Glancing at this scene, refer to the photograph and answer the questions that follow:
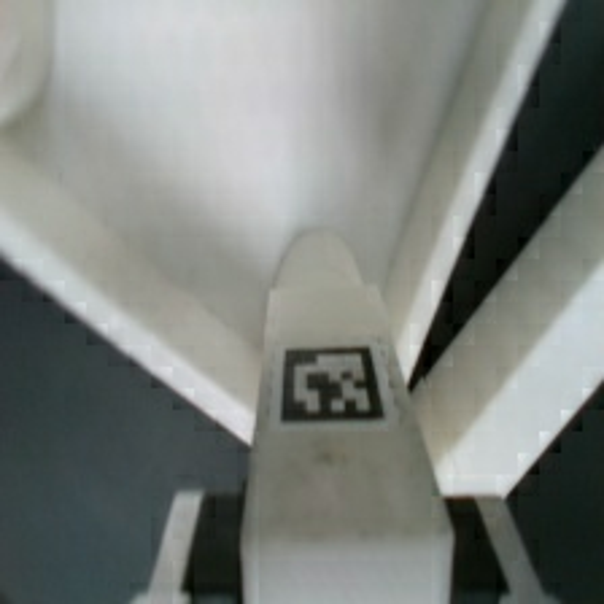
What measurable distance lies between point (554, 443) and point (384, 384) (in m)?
0.124

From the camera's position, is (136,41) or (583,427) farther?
(583,427)

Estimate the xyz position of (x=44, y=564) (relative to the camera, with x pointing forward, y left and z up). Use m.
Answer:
(0.178, 0.109, -0.063)

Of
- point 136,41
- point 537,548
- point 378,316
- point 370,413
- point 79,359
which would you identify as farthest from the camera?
point 537,548

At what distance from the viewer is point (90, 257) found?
0.138 meters

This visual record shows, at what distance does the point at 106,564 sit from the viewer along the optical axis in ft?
0.585

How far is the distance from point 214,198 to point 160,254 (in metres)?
0.023

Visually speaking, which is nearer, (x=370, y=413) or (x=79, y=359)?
(x=370, y=413)

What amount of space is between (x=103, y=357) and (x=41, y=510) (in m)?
0.050

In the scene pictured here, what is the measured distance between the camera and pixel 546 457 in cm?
17.1

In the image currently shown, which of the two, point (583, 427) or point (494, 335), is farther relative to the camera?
point (583, 427)

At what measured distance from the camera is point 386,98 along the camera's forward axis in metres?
0.141

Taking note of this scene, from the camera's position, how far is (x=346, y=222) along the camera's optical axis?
149 mm

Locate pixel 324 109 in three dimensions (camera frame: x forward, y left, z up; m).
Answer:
(0.141, -0.006, 0.035)

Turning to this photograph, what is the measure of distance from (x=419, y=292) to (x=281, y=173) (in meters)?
0.051

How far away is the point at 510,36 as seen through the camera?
132 mm

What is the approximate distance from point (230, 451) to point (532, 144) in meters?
0.127

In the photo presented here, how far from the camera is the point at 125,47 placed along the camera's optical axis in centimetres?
13.6

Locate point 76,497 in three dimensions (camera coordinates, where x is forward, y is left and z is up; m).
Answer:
(0.172, 0.092, -0.045)

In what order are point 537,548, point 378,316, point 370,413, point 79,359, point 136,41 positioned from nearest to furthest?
point 370,413
point 378,316
point 136,41
point 79,359
point 537,548

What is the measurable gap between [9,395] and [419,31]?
16.6 centimetres

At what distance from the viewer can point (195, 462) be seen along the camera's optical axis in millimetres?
169

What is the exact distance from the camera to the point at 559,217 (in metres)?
0.145
